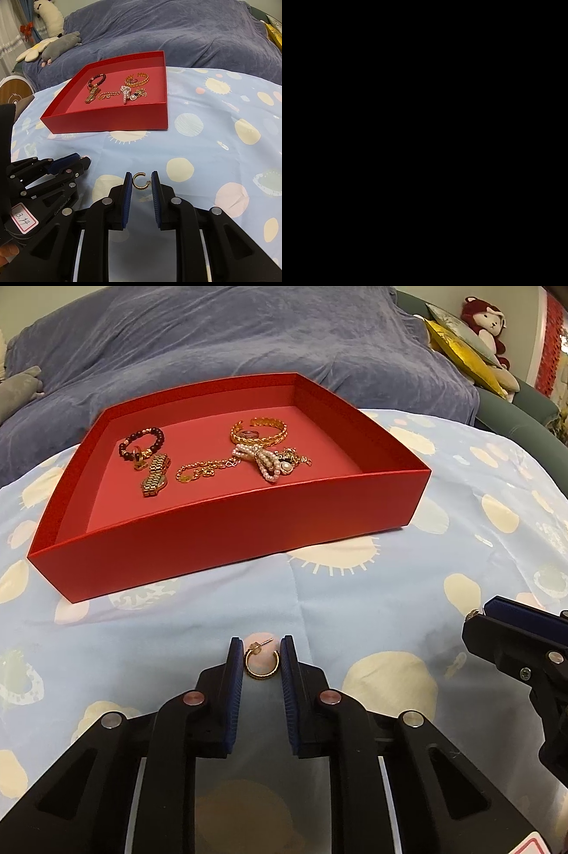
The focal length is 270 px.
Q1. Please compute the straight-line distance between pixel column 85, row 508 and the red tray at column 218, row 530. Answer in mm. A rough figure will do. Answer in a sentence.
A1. The distance is about 137 mm.

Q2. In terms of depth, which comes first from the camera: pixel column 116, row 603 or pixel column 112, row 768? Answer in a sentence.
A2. Pixel column 112, row 768 is nearer the lens.

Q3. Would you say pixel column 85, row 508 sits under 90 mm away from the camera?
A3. Nope

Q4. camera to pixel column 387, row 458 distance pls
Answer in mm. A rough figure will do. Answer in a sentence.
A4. I'd say 180 mm.

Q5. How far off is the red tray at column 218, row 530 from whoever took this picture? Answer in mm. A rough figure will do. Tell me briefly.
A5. Approximately 131 mm.

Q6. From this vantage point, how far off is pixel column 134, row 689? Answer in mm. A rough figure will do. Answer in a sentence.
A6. The depth is 108 mm.

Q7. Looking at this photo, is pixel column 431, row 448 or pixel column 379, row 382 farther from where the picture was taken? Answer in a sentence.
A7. I think pixel column 379, row 382.

